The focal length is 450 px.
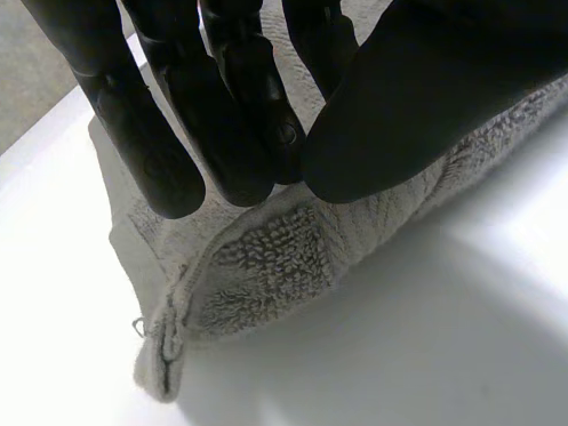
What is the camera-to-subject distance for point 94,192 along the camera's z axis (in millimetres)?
347

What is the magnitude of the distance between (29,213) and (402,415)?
383 mm

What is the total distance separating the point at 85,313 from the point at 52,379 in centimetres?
3.7

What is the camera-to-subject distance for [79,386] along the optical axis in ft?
0.72

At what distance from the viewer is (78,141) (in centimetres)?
45.3

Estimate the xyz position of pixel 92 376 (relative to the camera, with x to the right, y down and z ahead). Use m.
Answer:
(-0.093, 0.079, 0.219)

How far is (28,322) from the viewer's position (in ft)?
0.94

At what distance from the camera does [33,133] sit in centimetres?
60.4

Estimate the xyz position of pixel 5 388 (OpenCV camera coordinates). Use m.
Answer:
(-0.158, 0.100, 0.256)

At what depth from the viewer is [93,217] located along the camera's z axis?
1.053 ft

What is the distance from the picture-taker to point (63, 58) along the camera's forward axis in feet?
2.05

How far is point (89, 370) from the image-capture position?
8.74 inches

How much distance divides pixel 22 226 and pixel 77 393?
0.753ft

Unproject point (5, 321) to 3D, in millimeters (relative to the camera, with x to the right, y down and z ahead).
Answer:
(-187, 73, 304)

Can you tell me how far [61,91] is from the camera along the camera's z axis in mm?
637
